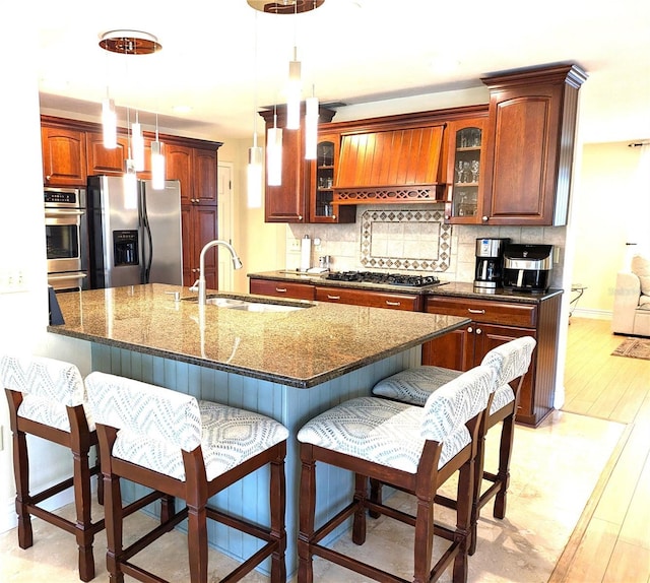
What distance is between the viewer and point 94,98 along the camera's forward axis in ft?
16.1

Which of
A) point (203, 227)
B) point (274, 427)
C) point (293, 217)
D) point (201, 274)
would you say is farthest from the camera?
point (203, 227)

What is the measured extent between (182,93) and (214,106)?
53cm

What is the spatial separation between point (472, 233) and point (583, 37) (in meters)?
1.72

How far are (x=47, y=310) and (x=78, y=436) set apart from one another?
73 centimetres

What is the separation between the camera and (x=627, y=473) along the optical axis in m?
3.17

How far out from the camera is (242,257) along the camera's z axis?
7680mm

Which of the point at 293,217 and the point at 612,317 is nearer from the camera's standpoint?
the point at 293,217

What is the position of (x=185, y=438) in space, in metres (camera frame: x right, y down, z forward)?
(-0.40, 0.42, 1.60)

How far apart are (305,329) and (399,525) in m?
1.02

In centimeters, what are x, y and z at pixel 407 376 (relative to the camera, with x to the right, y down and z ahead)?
(38, 39, 256)

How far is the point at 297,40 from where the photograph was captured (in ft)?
10.5

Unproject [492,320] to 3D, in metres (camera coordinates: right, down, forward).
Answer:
(1.15, 0.20, 3.81)

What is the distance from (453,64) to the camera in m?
3.62

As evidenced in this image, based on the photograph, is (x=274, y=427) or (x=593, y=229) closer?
(x=274, y=427)

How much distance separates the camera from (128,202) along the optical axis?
8.90 ft

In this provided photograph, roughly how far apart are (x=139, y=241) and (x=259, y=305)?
8.32ft

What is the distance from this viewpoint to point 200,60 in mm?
3666

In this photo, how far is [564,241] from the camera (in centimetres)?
409

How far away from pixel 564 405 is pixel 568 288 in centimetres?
92

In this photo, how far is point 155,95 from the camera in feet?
15.7

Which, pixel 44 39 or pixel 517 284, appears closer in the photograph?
pixel 44 39

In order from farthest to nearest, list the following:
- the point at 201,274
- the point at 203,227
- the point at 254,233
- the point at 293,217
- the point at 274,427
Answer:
the point at 254,233 → the point at 203,227 → the point at 293,217 → the point at 201,274 → the point at 274,427
